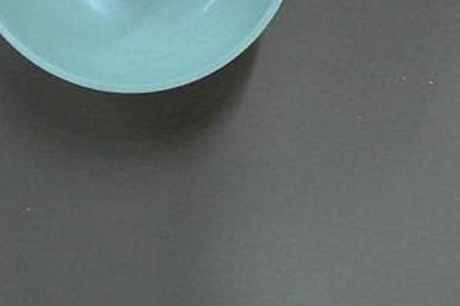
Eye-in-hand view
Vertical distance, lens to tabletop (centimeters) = 33.5
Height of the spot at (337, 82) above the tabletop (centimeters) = 0.0
